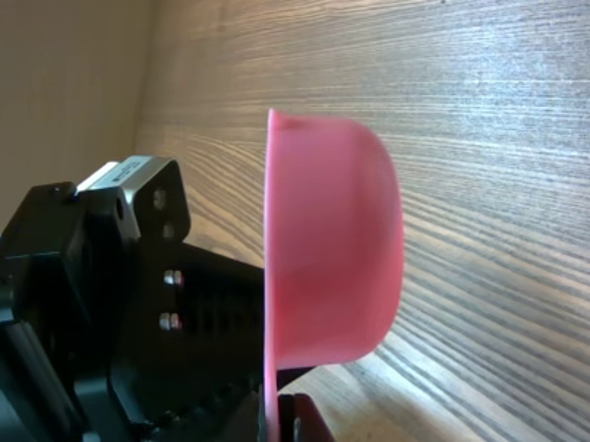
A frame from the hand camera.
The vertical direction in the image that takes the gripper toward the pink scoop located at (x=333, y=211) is up.
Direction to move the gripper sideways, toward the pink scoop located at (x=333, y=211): right.
